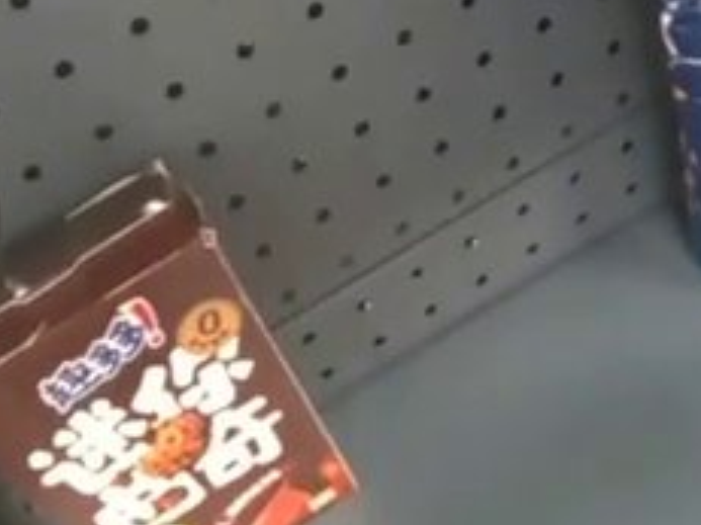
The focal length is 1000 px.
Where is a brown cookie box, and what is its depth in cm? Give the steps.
Pixel: (132, 405)
Edges: (7, 477), (262, 324)
Size in pixels = √((262 − 7)² + (477 − 324)²) = 297 px
Real size ≈ 9.0 cm
Distance = focal length × real size / size in pixels = 1000 × 9.0 / 297 = 30.3 cm
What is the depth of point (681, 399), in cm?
36.7
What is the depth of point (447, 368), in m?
0.411
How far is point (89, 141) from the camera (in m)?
0.307
